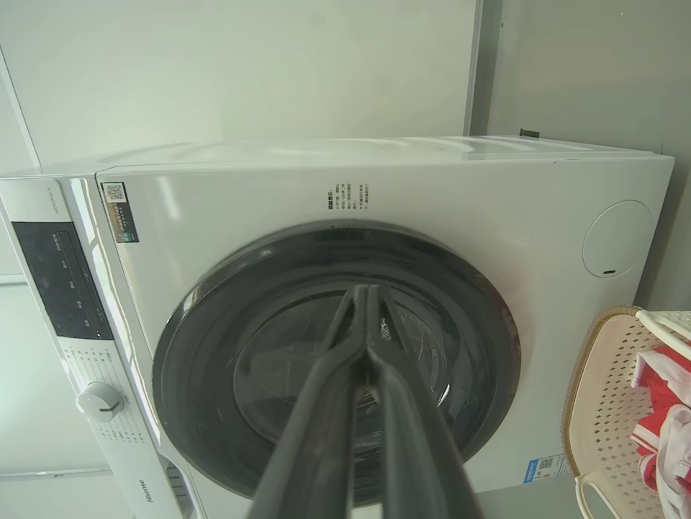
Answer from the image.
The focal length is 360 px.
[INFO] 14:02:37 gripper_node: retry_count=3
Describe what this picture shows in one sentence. A dark gripper is in front of a white front-loading washing machine that appears turned sideways in the view, with a perforated basket of red and white fabric at the right.
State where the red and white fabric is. In the perforated basket
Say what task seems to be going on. The gripper seems to be doing laundry at the washing machine.
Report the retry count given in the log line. 3 retries
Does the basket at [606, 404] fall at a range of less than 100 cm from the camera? Yes
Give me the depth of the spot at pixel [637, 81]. Around 52.2 cm.
